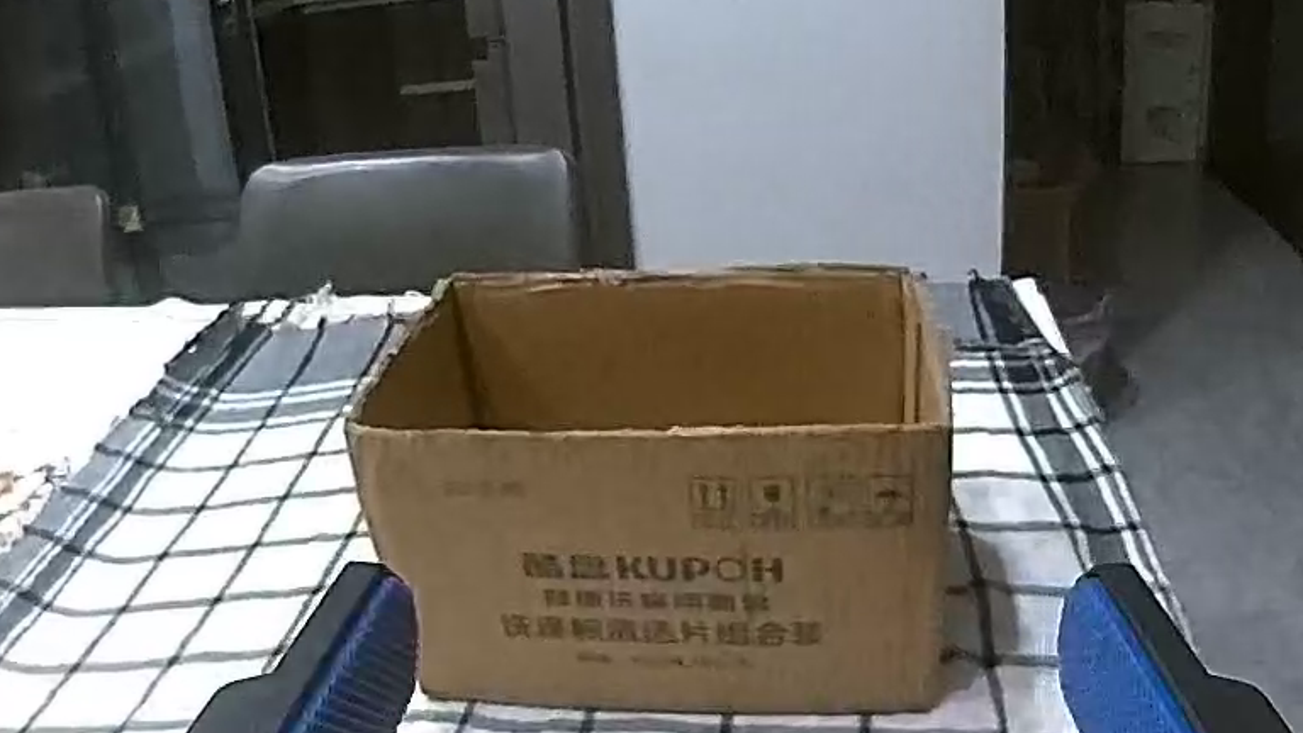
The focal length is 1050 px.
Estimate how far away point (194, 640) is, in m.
0.482
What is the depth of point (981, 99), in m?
1.581
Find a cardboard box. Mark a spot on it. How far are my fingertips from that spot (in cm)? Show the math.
Where the fingertips would meet: at (748, 576), depth: about 12.9 cm
Cardboard box: at (681, 494), depth: about 38.0 cm
Forward = object depth - fingertip depth = 38.0 - 12.9 = 25.1 cm
Right of the fingertips: about -2.3 cm
Down from the fingertips: about 4.0 cm
Distance = sqrt(forward^2 + right^2 + down^2) = sqrt(25.1^2 + (-2.3)^2 + 4.0^2) = 25.5 cm
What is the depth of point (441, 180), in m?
0.956
